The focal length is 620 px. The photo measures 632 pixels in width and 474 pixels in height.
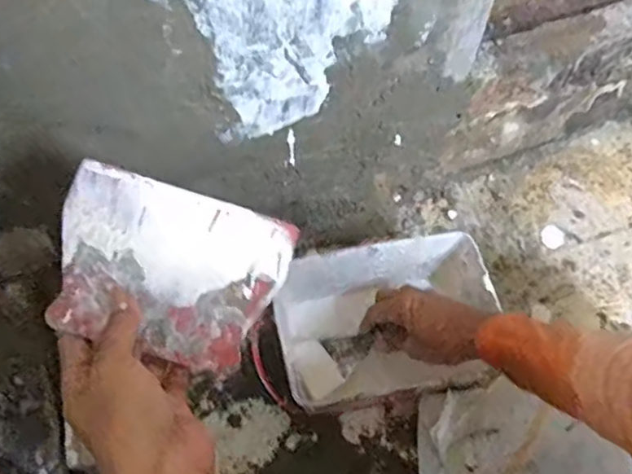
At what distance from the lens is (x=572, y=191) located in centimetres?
89.9

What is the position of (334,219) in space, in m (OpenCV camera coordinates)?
(0.026, -0.025, 0.869)

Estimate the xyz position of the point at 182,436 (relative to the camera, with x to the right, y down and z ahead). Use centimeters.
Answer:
(-8.2, 12.2, 37.8)

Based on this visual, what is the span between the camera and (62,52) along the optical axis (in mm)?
512

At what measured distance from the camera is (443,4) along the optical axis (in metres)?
0.608

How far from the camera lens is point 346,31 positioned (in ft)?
1.961

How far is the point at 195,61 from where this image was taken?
56.9 centimetres

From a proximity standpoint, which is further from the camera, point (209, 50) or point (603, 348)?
point (209, 50)

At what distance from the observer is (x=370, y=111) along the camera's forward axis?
731 millimetres

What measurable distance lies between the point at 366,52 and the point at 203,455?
433mm

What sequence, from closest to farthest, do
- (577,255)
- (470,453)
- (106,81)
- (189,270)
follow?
(189,270) → (106,81) → (470,453) → (577,255)

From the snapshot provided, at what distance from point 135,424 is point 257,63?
0.369 metres

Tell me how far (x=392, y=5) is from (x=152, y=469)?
454 mm

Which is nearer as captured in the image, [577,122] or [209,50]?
[209,50]

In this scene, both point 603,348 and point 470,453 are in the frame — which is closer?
point 603,348

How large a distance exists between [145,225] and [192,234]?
0.036 meters

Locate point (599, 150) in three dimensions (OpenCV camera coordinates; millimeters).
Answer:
(423, -130, 933)

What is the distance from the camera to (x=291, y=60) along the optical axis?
2.007ft

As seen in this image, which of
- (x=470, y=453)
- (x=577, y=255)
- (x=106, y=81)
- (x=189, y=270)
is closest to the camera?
(x=189, y=270)

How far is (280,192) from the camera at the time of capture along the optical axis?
2.732ft

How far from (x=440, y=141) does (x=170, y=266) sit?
0.466 meters

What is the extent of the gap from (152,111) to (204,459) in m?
0.365

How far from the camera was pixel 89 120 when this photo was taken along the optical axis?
593 mm
